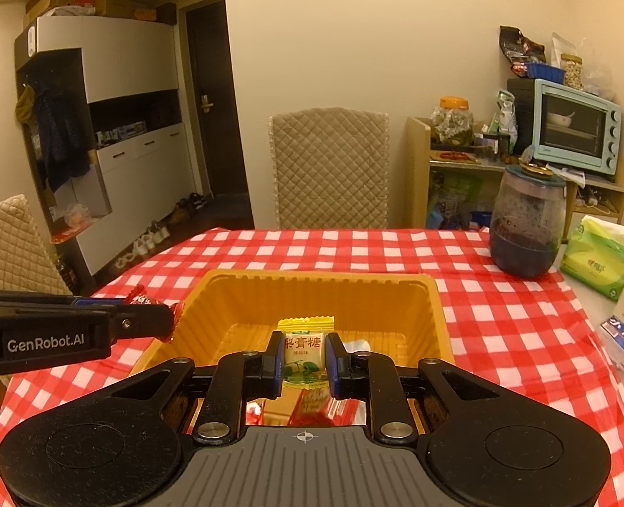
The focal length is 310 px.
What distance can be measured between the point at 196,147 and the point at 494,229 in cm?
306.3

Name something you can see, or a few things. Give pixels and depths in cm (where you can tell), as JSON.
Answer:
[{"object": "yellow plastic tray", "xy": [431, 310], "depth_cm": 28.3}, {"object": "red packet", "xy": [147, 300]}, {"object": "quilted chair", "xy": [331, 168], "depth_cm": 109.5}, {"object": "dark glass jar", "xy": [527, 223]}, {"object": "green tissue pack", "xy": [598, 264]}]

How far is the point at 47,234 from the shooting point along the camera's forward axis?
164.3cm

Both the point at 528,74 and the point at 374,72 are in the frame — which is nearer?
the point at 528,74

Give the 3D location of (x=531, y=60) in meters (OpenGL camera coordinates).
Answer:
(0.880, 0.784, -0.836)

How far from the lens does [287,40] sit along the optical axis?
3.541 feet

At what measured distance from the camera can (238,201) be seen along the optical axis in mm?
3034

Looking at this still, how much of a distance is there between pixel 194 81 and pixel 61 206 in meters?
1.793

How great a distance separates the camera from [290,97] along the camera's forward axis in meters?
1.200

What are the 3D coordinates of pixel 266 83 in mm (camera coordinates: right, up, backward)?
(-191, 728, -1187)

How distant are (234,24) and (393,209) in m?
1.097

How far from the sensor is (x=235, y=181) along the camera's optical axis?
3.142m

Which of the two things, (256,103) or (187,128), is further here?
(187,128)

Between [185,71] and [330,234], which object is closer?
[330,234]

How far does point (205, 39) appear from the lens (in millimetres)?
2451

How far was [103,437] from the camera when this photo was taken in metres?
0.044

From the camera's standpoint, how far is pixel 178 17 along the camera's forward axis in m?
2.223

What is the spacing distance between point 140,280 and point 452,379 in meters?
0.531
